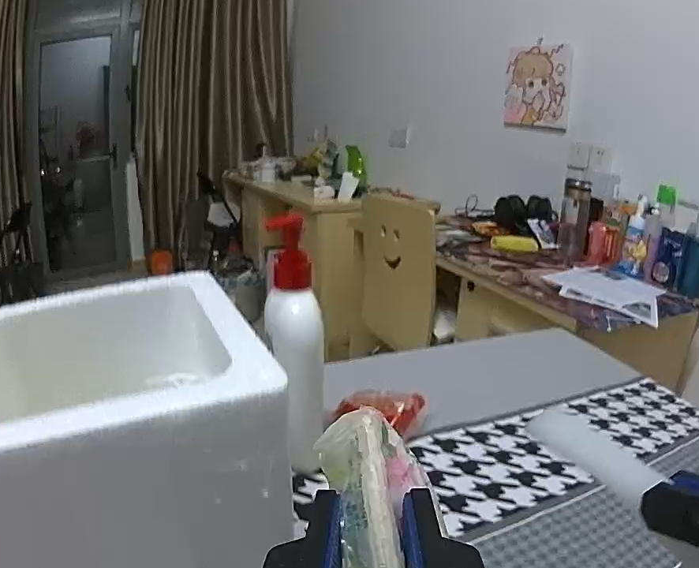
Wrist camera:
The open white foam box located at (99, 452) is at a depth of 0.16 m.
The spot at pixel (457, 192) and the open white foam box located at (99, 452) are 1.95 m apart.
The spot at pixel (328, 81) and the tissue pack located at (371, 538) are 3.28 m apart.
The direct distance between the spot at pixel (4, 277) and the spot at pixel (38, 266) works out to 0.40 m.
Between the spot at pixel (274, 445) and the spot at pixel (395, 338), the distance is 1.17 m.
In camera coordinates, the tissue pack located at (371, 538) has a depth of 0.10 m.
